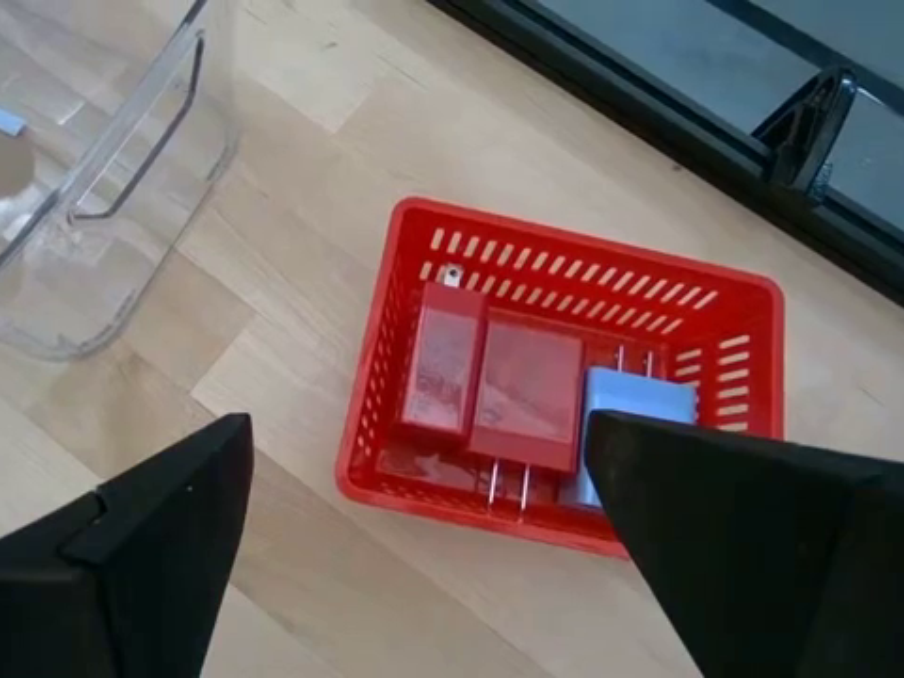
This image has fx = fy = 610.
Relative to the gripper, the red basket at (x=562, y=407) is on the right.
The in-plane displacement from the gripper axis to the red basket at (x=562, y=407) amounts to 6.5 cm right and 5.6 cm down.
